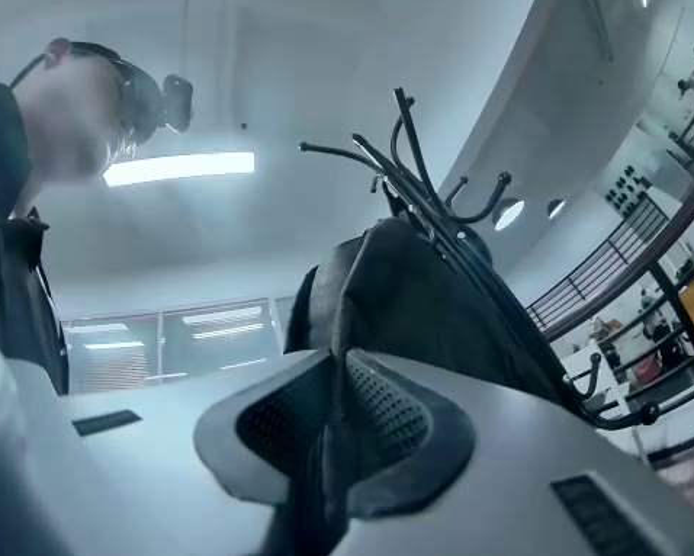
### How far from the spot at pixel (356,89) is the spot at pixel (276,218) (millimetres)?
About 1843 millimetres.

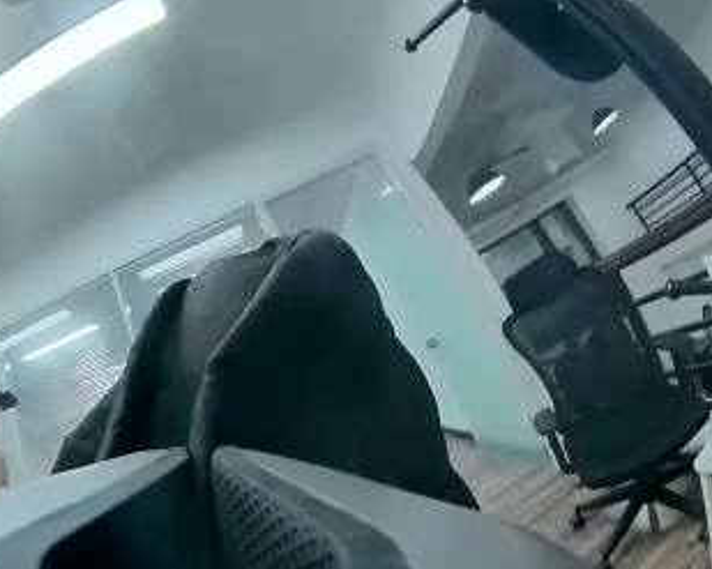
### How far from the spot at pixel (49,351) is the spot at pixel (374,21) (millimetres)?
About 3145 millimetres.

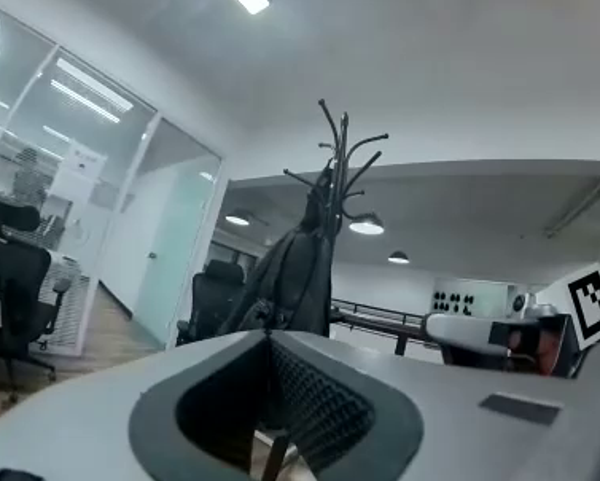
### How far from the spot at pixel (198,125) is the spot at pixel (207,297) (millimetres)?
About 1840 millimetres.

